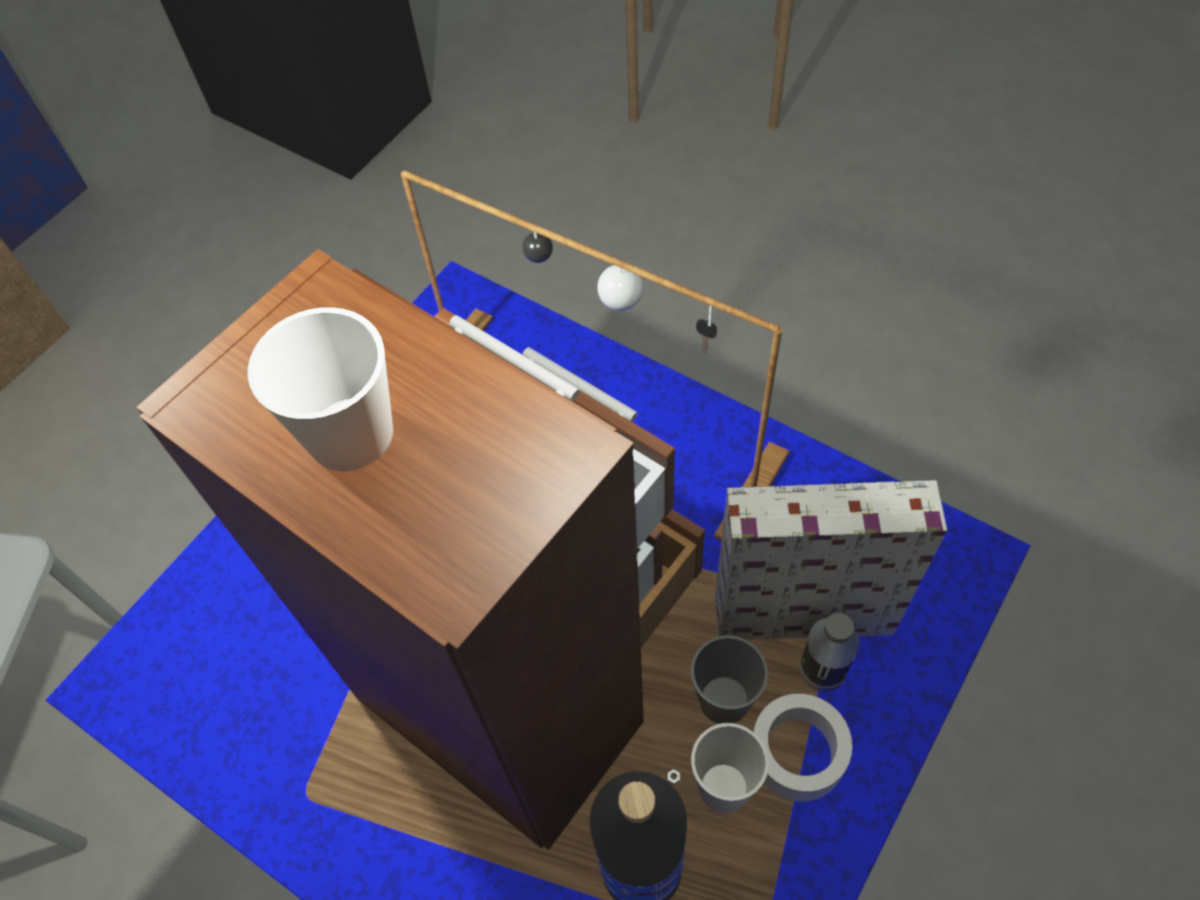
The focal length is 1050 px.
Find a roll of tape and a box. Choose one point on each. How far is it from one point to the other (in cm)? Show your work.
Roll of tape: at (823, 722), depth ≈ 118.6 cm
Box: at (824, 556), depth ≈ 107.7 cm
Offset across the image ≈ 19.9 cm
Depth offset = 118.6 − 107.7 = 10.9 cm
Straight-line distance = √(offset across the image² + depth offset²) = √(19.9² + 10.9²) = 22.7 cm
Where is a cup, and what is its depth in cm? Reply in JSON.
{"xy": [728, 766], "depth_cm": 119.2}
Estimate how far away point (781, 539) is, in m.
1.04
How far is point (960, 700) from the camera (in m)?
2.02
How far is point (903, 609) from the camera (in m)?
1.20
